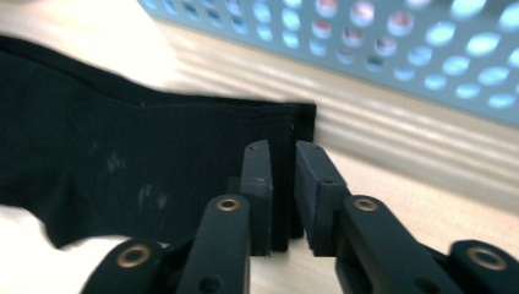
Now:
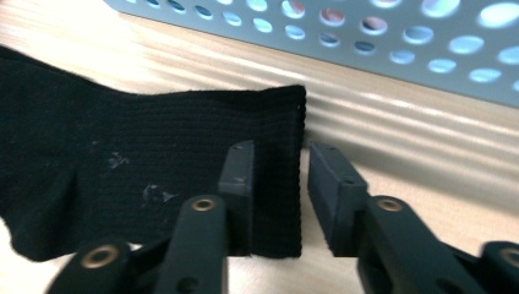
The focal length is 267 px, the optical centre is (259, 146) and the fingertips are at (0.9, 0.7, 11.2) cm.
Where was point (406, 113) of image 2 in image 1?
[404, 119]
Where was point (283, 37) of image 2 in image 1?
[307, 53]
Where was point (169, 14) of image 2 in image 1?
[206, 26]
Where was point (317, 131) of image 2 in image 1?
[329, 132]
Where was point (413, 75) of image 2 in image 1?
[414, 89]
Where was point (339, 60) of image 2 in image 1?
[350, 74]
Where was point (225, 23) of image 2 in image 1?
[258, 38]
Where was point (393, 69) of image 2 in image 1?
[397, 83]
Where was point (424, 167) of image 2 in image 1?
[417, 165]
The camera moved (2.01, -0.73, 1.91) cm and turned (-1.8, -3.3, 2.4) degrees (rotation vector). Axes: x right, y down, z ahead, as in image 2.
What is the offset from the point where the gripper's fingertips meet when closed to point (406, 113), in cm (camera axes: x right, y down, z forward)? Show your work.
Match in image 1: (404, 119)
Lens distortion: small
Without the rotation = (404, 119) rotated by (1.8, 3.3, -2.4) degrees = (424, 103)
Parallax in x = 424 - 406 = 18 px
Pixels from centre = 424 - 259 = 165 px
Depth = (focal length * move right - pixels from centre * move ahead) / parallax = (267 * 2.01 - 165 * 1.91) / 18 = (536.67 - 315.15) / 18 = 221.52 / 18 = 12.3 cm
Right of the camera = (x - centre x) * depth / focal length = (406 - 259) * 12.3 / 267 = 6.8 cm
Down from the camera = (y - centre y) * depth / focal length = (113 - 146) * 12.3 / 267 = -1.5 cm
Offset = (right, down, depth) - fingertips = (6.8, -1.5, 12.3) - (0.9, 0.7, 11.2) = (5.9, -2.2, 1.1) cm
Would the fingertips close on that exact spot? no
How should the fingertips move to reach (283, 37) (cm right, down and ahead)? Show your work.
Match in image 1: (307, 53)
Lens distortion: small
Without the rotation = (307, 53) rotated by (1.8, 3.3, -2.4) degrees = (319, 40)
Parallax in x = 319 - 283 = 36 px
Pixels from centre = 319 - 259 = 60 px
Depth = (focal length * move right - pixels from centre * move ahead) / parallax = (267 * 2.01 - 60 * 1.91) / 36 = (536.67 - 114.6) / 36 = 422.07 / 36 = 11.7 cm
Right of the camera = (x - centre x) * depth / focal length = (283 - 259) * 11.7 / 267 = 1.1 cm
Down from the camera = (y - centre y) * depth / focal length = (37 - 146) * 11.7 / 267 = -4.8 cm
Offset = (right, down, depth) - fingertips = (1.1, -4.8, 11.7) - (0.9, 0.7, 11.2) = (0.2, -5.5, 0.5) cm
Would the fingertips close on that exact spot? no
